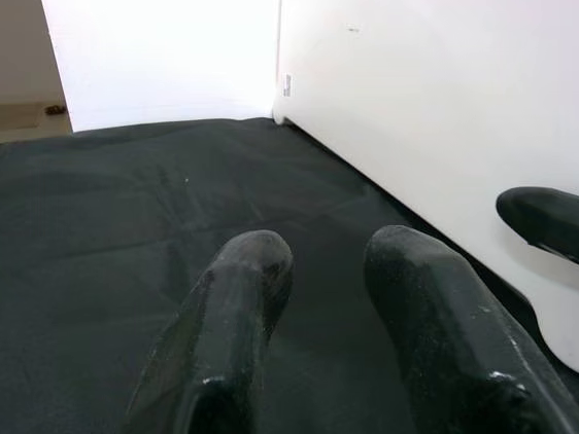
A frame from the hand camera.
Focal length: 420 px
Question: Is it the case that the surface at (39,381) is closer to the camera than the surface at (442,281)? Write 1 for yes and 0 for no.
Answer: 0

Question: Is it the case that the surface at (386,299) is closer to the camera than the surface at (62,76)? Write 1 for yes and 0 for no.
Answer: 1

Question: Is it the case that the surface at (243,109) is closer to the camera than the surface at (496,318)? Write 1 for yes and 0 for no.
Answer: 0

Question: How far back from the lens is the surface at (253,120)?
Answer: ~23.4 in

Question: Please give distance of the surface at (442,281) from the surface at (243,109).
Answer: ~22.9 in

